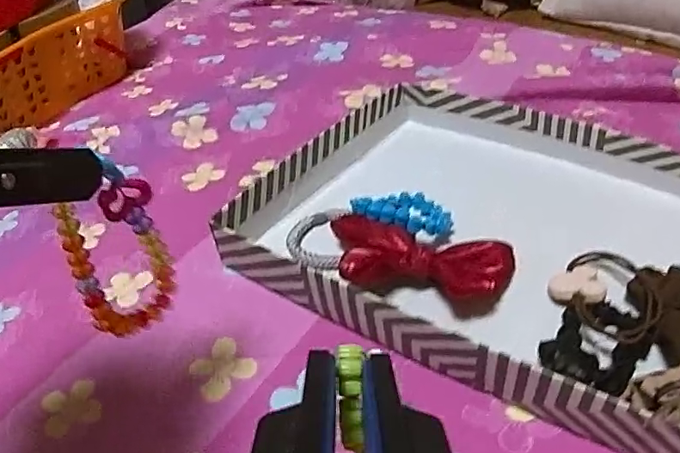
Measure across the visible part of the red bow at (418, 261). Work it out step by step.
Physical size ≈ 9.5 cm
Opposite edges: (346, 248), (509, 279)
Size in pixels = √((509 - 346)² + (279 - 248)²) = 166 px
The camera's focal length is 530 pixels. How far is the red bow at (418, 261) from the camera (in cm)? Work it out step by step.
Distance = focal length · physical size / size in pixels = 530 · 9.5 / 166 = 30.3 cm
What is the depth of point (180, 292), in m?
0.32
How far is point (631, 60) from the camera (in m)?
0.53
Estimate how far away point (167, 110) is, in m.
0.56
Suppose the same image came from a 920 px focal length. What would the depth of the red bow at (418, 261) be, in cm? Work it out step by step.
Distance = focal length · physical size / size in pixels = 920 · 9.5 / 166 = 52.7 cm
